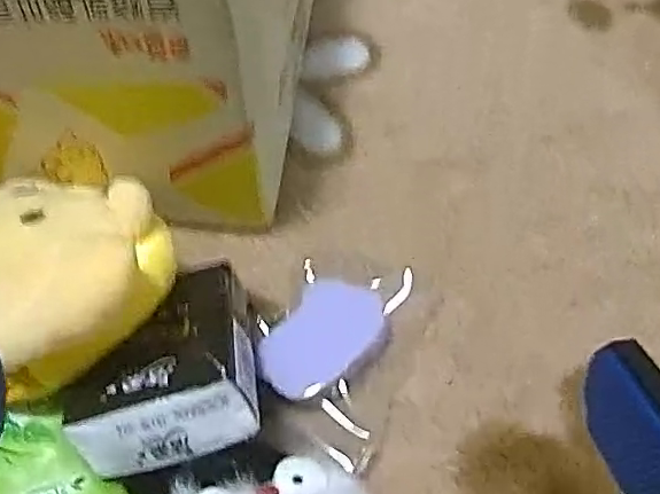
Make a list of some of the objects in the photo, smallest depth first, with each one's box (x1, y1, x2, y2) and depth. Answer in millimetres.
cardboard box: [60, 264, 261, 478], 159 mm
purple item in plastic: [258, 279, 388, 401], 207 mm

